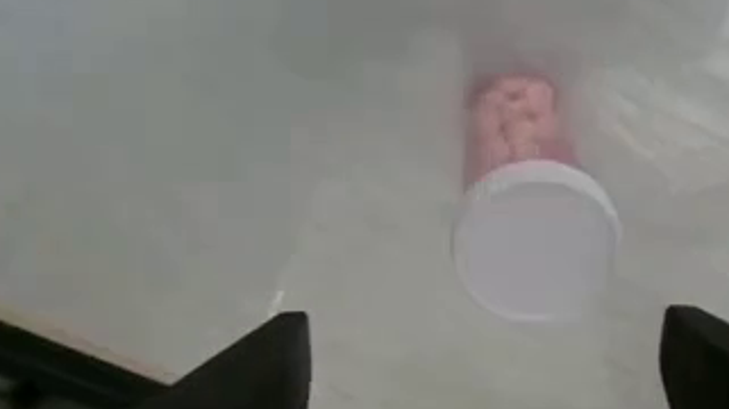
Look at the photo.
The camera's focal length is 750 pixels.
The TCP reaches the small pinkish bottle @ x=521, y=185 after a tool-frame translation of 0.3 cm to the right, 2.0 cm up and 1.6 cm forward.
